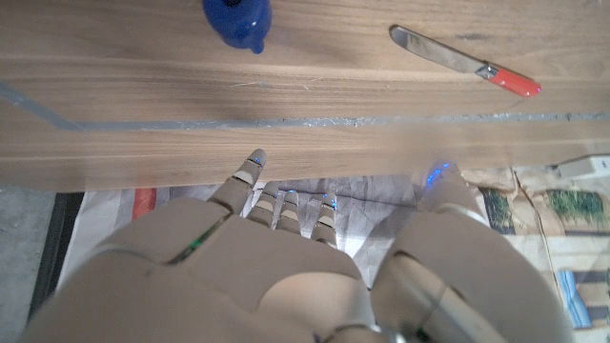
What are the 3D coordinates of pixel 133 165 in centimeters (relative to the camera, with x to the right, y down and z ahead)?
(-27.4, -2.0, 33.4)

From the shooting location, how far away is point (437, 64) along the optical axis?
19.4 cm

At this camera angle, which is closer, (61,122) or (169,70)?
(169,70)

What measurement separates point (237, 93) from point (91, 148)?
0.726ft

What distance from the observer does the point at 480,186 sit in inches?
22.79

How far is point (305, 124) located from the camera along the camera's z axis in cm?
26.9

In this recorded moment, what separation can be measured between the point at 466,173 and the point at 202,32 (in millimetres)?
665

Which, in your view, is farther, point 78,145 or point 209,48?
point 78,145

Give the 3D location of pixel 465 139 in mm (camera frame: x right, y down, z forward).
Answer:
(273, -63, 371)

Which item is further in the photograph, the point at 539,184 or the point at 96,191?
the point at 539,184

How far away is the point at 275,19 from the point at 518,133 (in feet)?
1.480

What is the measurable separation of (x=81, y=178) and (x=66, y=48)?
1.043 feet

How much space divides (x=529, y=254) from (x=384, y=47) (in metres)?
0.682

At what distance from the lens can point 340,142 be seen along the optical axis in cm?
32.8

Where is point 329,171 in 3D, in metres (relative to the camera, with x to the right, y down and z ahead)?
(0.045, -0.014, 0.465)

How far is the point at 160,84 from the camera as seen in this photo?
18.3 centimetres

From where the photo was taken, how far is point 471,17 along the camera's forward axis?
0.154 meters

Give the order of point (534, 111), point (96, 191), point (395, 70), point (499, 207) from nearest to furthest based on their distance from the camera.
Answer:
point (395, 70)
point (534, 111)
point (96, 191)
point (499, 207)

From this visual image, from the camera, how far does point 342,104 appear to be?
0.238 metres

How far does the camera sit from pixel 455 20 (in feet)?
0.508

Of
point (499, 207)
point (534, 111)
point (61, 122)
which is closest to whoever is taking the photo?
point (61, 122)

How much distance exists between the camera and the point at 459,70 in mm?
202

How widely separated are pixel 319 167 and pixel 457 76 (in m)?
0.261
